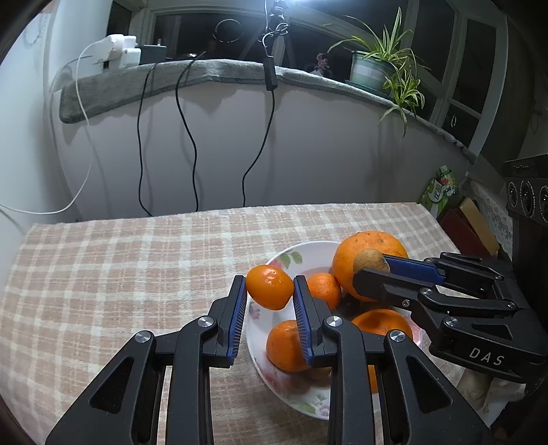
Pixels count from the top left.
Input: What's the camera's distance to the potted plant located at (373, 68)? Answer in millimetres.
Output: 383 mm
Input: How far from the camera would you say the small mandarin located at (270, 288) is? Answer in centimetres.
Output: 11.0 cm
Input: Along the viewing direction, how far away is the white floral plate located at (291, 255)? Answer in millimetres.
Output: 209 mm
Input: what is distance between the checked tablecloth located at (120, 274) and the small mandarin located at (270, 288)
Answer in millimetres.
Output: 179 mm
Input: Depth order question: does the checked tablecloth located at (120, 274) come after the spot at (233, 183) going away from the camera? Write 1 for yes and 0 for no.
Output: 0
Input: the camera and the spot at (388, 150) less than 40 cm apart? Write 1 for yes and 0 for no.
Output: 0
